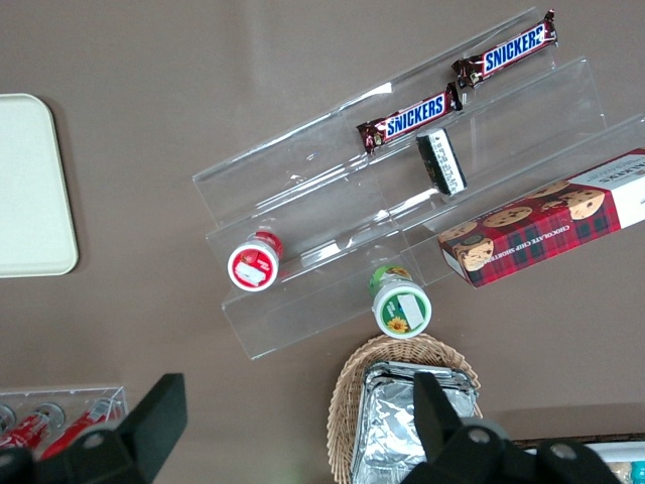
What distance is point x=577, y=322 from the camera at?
About 61.6 cm.
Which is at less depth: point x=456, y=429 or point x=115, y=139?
Point x=456, y=429, by the look of it.
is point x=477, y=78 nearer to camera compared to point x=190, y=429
yes
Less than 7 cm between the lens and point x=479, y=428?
no
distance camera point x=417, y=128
I'd estimate 48.0 cm.
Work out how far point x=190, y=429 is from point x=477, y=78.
roughly 66.9 cm
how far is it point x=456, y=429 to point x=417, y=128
It's about 42.5 cm.
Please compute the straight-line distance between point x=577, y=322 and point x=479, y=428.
About 62.2 cm.
